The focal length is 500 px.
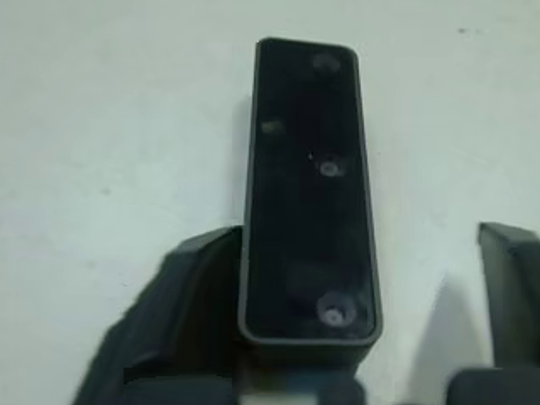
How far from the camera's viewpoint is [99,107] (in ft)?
0.488

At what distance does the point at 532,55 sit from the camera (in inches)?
6.90

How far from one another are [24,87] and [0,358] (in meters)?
0.078

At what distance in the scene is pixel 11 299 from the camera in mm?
113

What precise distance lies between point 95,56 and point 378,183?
3.54 inches

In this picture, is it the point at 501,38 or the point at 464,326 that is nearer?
the point at 464,326

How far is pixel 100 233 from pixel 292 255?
0.050 meters

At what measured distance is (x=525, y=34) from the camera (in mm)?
183

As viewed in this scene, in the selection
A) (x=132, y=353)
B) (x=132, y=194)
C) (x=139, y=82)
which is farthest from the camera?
(x=139, y=82)

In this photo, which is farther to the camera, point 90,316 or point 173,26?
point 173,26

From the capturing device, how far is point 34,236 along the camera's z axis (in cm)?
12.3

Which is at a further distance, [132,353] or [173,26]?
[173,26]

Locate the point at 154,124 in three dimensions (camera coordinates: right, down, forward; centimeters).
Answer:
(-3.0, -2.0, 14.6)

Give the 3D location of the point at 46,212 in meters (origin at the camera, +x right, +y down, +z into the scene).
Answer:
(-0.051, 0.003, 0.127)

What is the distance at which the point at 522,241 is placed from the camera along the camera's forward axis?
0.092 meters

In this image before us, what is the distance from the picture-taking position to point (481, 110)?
0.156m

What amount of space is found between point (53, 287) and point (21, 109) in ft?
0.183

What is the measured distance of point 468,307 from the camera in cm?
11.4

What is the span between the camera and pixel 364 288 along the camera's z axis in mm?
94

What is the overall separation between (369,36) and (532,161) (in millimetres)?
70

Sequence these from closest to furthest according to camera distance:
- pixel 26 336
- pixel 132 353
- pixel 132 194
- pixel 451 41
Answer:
pixel 132 353 < pixel 26 336 < pixel 132 194 < pixel 451 41

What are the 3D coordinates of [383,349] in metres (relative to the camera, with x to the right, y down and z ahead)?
(0.025, 0.033, 0.107)

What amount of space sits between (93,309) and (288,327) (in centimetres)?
4.6
